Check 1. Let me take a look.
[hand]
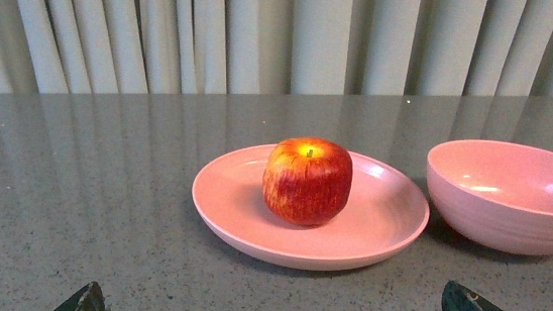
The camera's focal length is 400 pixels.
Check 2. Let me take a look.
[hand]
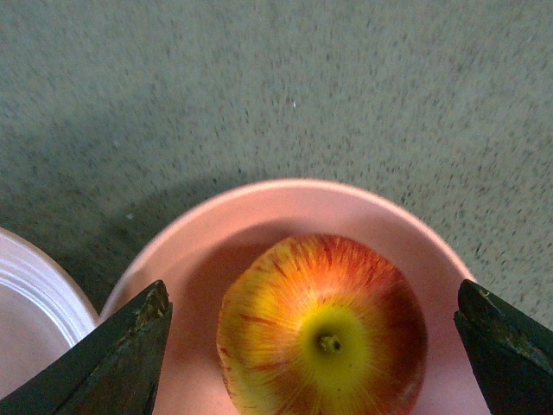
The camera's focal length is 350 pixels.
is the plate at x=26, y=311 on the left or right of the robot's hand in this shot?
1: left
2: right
1
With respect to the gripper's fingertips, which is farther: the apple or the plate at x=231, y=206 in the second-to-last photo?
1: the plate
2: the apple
1
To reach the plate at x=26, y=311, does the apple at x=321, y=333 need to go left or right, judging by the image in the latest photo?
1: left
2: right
1
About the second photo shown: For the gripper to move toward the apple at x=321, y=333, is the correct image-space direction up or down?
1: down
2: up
1
